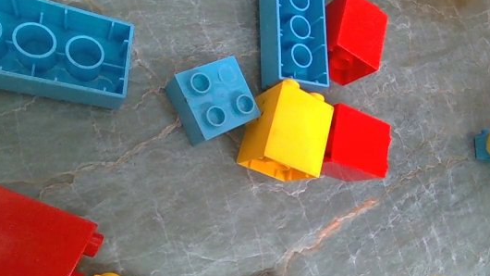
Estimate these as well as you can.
If the red lego at (42,241) were exchanged with the yellow brick at (283,146), would the red lego at (42,241) have to travel leftward in the camera's view?

no

If you cropped inward from the right edge of this photo, which would be cut off first, the yellow brick at (283,146) or the red lego at (42,241)?

the yellow brick

